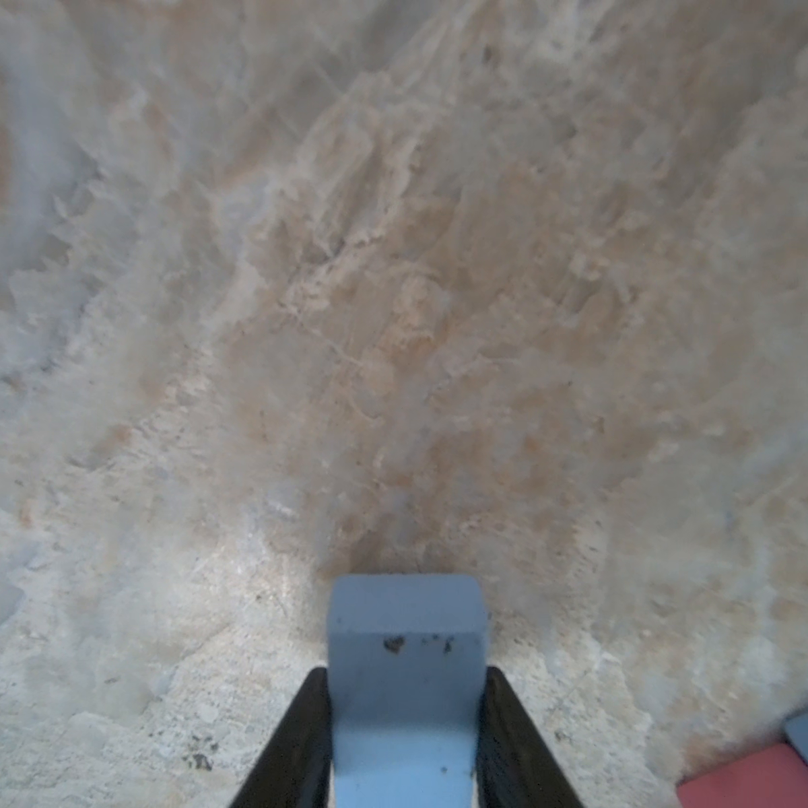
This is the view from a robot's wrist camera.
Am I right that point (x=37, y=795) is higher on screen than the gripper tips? No
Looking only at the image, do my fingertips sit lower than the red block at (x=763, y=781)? No
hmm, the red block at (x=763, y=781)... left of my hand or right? Right
